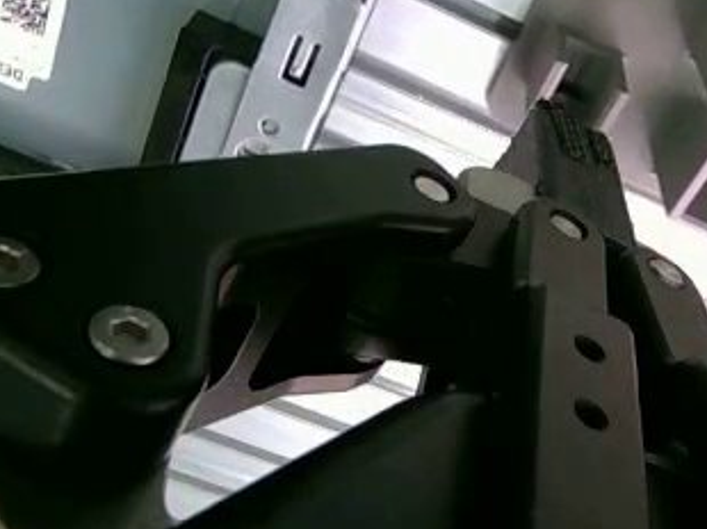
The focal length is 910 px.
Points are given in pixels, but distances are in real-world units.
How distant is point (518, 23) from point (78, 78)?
0.195 meters

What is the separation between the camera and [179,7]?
20.5 cm

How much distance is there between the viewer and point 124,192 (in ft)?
0.311

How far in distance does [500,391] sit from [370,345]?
2.4 cm

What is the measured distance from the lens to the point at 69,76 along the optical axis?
0.722ft

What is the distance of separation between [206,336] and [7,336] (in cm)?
1.6

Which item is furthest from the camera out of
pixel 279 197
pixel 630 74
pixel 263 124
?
pixel 630 74

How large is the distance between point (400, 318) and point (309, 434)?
15.67 inches

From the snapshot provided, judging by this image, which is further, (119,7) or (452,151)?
(452,151)

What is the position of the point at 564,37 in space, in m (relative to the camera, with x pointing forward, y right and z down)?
(0.332, 0.080, -0.086)

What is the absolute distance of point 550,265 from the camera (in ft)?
0.354

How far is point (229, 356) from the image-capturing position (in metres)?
0.102

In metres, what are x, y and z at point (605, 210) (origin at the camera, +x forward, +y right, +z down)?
(0.137, 0.039, -0.008)

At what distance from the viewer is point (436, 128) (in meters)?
0.388

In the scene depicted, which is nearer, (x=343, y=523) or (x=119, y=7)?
(x=343, y=523)

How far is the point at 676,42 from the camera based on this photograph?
34.0 centimetres

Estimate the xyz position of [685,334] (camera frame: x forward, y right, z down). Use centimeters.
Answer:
(11.1, 4.2, 0.9)

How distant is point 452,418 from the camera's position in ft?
0.286

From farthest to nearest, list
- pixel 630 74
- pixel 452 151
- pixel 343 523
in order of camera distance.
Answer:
pixel 452 151
pixel 630 74
pixel 343 523

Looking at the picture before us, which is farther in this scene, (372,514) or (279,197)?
(279,197)

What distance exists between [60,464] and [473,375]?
0.052 meters

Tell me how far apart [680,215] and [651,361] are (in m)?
0.253

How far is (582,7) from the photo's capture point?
341 millimetres
